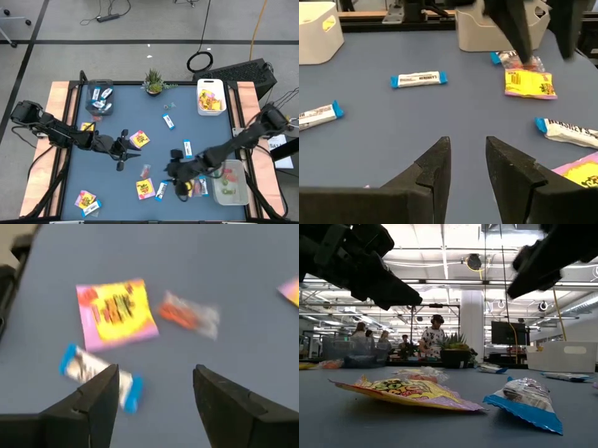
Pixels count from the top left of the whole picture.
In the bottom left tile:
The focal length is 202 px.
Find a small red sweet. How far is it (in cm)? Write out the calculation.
Pixel: (189, 315)
Edges: (160, 303), (218, 325)
Size in the image = √((218 − 160)² + (325 − 303)²) = 62 px
True size ≈ 7.0 cm
Distance = focal length × true size / size in the image = 202 × 7.0 / 62 = 22.8 cm
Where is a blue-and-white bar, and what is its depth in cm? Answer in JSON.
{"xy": [85, 366], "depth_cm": 20.0}
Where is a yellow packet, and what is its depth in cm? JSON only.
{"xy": [117, 312], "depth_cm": 22.7}
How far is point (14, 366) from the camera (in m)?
0.218
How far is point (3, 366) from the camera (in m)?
0.219
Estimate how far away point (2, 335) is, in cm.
23.5
